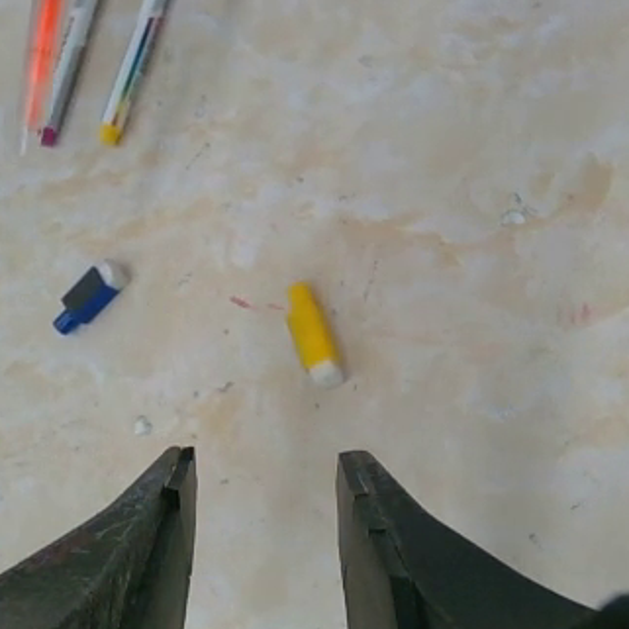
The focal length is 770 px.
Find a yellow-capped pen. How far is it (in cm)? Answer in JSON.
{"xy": [308, 322], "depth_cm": 28.6}
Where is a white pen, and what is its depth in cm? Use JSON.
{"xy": [63, 96], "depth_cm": 38.2}
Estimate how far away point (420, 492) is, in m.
0.27
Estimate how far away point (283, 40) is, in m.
0.33
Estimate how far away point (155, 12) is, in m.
0.36
